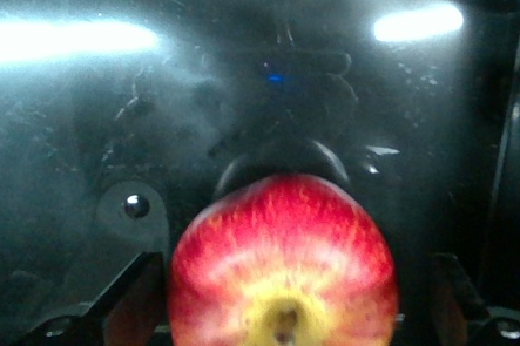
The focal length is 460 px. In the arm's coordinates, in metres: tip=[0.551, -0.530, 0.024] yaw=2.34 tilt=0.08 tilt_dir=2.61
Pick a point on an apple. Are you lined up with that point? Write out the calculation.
Apple: pixel (284, 284)
Spot straight below the gripper: (297, 279)
Error right in the picture ≈ -0.004 m
Error up in the picture ≈ 0.015 m
Picture right, in the arm's axes = (cos(yaw), sin(yaw)) = (cos(2.34), sin(2.34)) = (-0.696, 0.718)
Picture up, in the arm's axes = (-sin(yaw), cos(yaw)) = (-0.718, -0.696)
Move = error right × picture right + error up × picture up = -0.004 × (-0.696, 0.718) + 0.015 × (-0.718, -0.696) = (-0.008, -0.013) m
Goal = tip + move = (0.551, -0.530) + (-0.008, -0.013) = (0.543, -0.543) m
Distance to move = √((-0.008)² + (-0.013)²) = 0.015 m
Lined up (within 0.02 m)? 0.015 < 0.02, so yes
